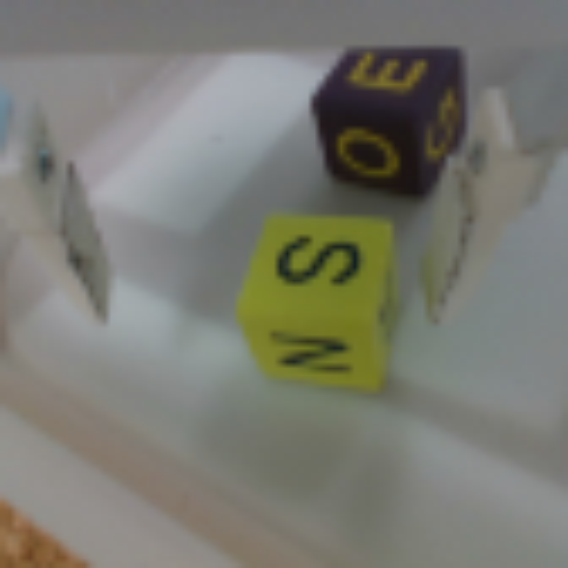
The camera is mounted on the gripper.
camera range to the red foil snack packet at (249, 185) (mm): Not in view.
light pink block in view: No.
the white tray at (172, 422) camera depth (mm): 197
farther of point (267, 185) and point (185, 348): point (267, 185)
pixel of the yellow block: (321, 300)
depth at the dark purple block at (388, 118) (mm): 205
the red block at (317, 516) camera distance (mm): Not found.
